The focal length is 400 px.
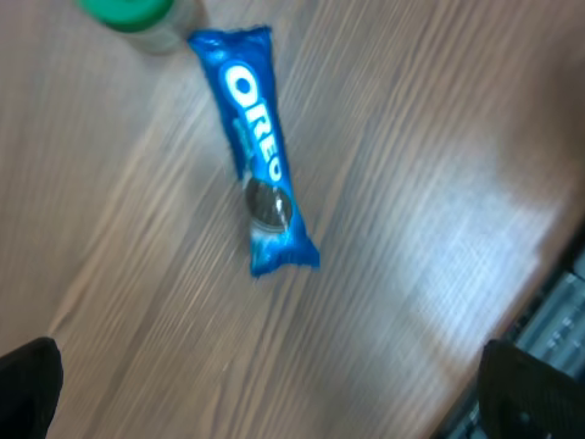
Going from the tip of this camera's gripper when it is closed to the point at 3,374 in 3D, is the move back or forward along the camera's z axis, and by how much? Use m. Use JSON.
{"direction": "back", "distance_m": 0.022}

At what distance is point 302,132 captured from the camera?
32.7 centimetres

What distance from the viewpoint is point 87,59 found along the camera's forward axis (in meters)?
0.304

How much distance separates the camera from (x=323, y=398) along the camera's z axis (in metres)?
0.377

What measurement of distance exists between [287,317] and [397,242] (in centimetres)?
11.8

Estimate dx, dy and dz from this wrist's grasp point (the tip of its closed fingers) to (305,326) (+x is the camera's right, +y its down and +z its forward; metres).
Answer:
(0.019, 0.063, 0.266)

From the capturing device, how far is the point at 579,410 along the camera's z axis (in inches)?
2.73

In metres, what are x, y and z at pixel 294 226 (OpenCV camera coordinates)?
(0.001, 0.005, 0.306)

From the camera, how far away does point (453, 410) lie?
0.386 metres

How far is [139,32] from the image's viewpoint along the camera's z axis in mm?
247

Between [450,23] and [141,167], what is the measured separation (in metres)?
0.272

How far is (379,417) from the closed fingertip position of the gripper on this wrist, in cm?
3.3

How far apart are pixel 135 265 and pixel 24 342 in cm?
13.3

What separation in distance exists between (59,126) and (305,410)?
1.107 ft

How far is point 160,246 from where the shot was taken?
1.109ft

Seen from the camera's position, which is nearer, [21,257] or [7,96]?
[7,96]

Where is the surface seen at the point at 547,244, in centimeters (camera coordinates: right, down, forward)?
(22.1, 2.2, 35.8)

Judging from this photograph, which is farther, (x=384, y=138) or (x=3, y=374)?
(x=384, y=138)

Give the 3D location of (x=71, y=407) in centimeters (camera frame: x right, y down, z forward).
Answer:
(-21.3, 18.2, 36.4)

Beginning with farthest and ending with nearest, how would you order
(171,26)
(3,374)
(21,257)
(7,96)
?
(21,257) → (7,96) → (171,26) → (3,374)

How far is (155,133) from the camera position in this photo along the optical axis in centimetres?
31.9

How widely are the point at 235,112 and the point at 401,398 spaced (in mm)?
249

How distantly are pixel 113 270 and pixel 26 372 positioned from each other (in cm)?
27.9

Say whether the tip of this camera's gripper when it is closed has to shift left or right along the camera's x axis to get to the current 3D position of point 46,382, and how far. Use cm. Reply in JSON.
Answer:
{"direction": "left", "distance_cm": 5.0}

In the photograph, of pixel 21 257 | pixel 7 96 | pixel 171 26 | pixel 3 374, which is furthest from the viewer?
pixel 21 257

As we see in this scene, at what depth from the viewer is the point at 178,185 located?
32.9 cm
